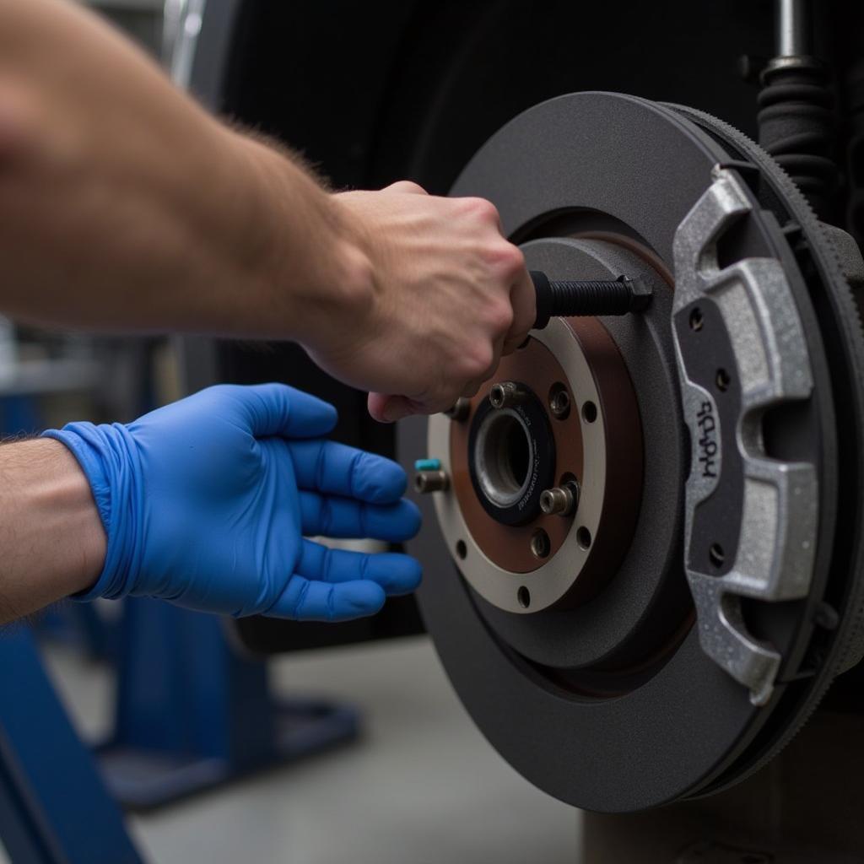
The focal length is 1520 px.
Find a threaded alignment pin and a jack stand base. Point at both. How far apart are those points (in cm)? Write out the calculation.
Threaded alignment pin: pixel (587, 297), depth ≈ 73.9 cm
Jack stand base: pixel (204, 771), depth ≈ 153.8 cm
Difference across the image ≈ 51.1 cm
Depth difference = 153.8 - 73.9 = 79.9 cm
Straight-line distance = √(difference across the image² + depth difference²) = √(51.1² + 79.9²) = 94.8 cm
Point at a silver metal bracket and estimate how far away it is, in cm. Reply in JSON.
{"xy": [754, 469], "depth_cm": 66.9}
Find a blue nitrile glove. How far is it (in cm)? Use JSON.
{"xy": [245, 508], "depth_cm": 87.5}
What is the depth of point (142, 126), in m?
0.61
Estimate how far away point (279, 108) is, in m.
1.01
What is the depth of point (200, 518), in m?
0.85
